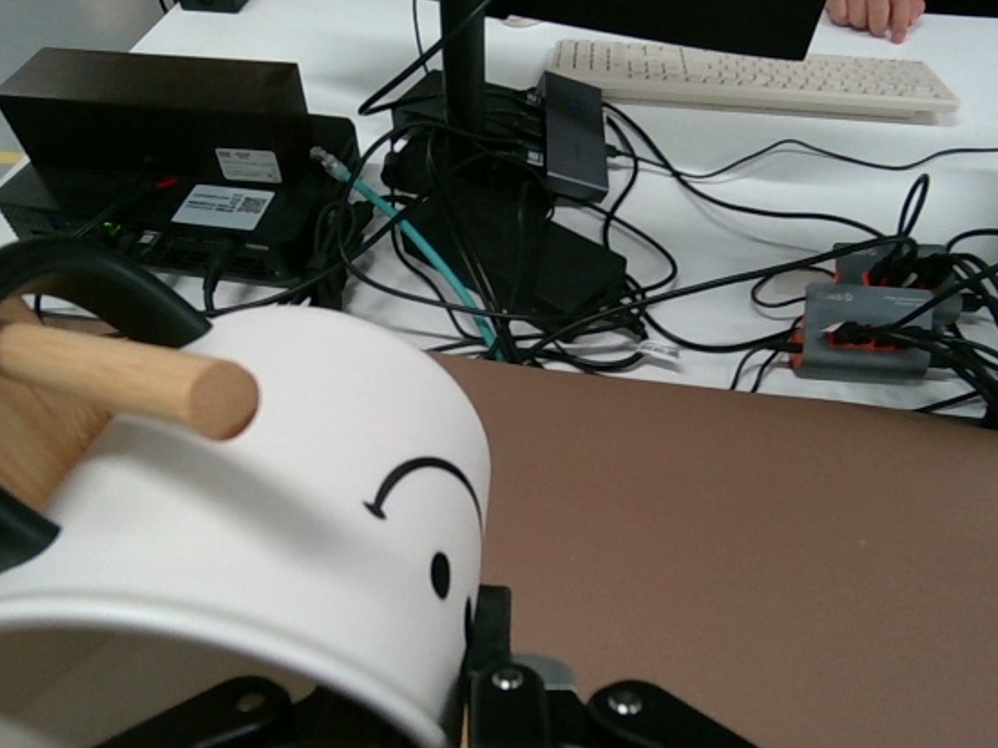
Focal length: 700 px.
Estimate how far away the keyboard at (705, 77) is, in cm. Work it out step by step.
Physical size ≈ 44.3 cm
Opposite edges: (545, 66), (954, 95)
Size in pixels = √((954 − 545)² + (95 − 66)²) = 410 px
Depth = focal length × physical size / size in pixels = 700 × 44.3 / 410 = 75.6 cm
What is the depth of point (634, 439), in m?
0.48
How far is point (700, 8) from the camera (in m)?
0.55
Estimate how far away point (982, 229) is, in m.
0.65
